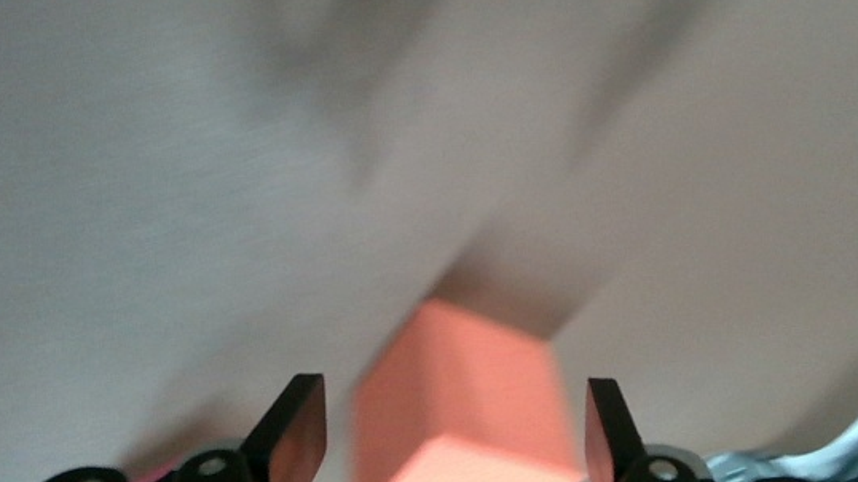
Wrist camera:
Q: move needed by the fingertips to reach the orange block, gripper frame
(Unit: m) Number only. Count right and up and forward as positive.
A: [0.001, -0.021, 0.027]
